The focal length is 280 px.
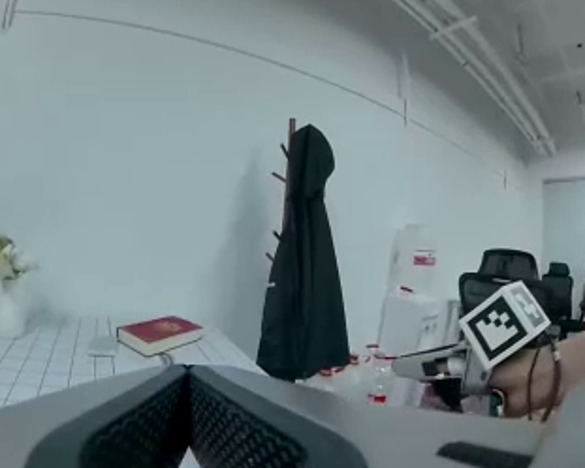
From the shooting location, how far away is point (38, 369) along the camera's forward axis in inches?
19.07

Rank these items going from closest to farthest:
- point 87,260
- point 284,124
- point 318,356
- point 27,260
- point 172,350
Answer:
point 27,260 → point 172,350 → point 87,260 → point 318,356 → point 284,124

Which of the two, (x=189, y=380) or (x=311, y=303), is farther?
(x=311, y=303)

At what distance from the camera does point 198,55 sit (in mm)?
1215

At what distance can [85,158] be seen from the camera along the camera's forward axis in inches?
36.41

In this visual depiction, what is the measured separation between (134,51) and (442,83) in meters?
2.819

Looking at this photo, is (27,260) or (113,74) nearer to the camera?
(27,260)

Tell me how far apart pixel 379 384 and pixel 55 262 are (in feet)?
6.347

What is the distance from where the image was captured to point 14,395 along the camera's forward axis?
0.361 meters

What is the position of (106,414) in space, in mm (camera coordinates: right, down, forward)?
(-44, 48, 55)

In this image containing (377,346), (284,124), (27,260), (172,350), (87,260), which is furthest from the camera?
(377,346)

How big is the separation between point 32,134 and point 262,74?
1.190 metres

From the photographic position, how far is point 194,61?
1.203 meters

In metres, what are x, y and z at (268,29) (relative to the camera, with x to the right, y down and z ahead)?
(-0.068, -1.183, 1.459)

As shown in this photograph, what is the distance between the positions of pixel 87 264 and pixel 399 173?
2.097 metres

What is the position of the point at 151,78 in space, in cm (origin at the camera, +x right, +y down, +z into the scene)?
(-59.8, -72.9, 107.9)

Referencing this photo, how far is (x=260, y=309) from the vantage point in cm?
146.5

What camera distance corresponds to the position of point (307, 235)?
3.939 feet

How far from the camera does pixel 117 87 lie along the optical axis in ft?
3.240

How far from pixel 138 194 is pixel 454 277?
286.7 centimetres

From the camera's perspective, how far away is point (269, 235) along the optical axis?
1.484 metres

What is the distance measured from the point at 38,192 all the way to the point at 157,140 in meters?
0.564

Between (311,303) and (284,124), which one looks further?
(284,124)
